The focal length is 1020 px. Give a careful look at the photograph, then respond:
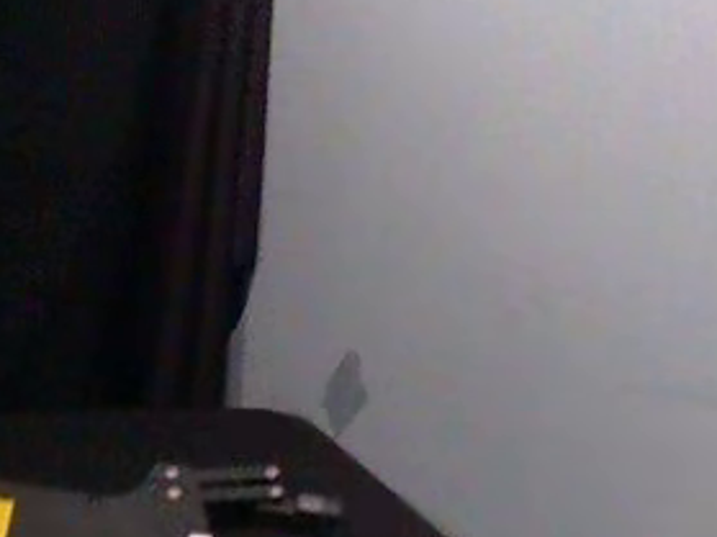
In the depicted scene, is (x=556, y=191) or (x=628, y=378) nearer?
(x=628, y=378)

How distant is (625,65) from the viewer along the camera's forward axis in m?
0.577

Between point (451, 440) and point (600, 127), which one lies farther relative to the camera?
point (451, 440)

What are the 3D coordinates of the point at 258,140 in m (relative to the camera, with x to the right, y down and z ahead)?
(-0.099, -0.125, 0.991)

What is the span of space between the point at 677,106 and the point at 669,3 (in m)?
0.056

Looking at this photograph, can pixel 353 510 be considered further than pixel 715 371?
Yes

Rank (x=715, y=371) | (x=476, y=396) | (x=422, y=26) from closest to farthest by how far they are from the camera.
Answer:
(x=715, y=371) < (x=476, y=396) < (x=422, y=26)

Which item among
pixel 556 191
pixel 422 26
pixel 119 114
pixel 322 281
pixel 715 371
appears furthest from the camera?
pixel 119 114

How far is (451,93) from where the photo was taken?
0.724 meters

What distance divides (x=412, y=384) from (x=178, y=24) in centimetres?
44.7

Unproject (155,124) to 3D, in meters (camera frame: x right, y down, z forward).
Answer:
(-0.201, -0.142, 0.996)

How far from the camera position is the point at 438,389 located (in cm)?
73.3

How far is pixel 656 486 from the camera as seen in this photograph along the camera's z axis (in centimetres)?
55.1

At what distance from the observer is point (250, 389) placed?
102.4 cm

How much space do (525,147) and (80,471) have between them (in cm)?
40.3

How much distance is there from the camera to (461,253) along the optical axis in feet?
2.328

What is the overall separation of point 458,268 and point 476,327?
46 mm

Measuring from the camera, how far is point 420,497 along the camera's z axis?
2.467ft

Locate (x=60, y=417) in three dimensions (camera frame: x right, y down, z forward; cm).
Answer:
(-25.5, 12.7, 85.0)

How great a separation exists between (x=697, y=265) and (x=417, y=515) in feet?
0.994

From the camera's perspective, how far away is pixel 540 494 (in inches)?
24.93

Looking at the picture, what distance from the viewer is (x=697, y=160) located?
532 mm

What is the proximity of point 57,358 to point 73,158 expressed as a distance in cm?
20.0
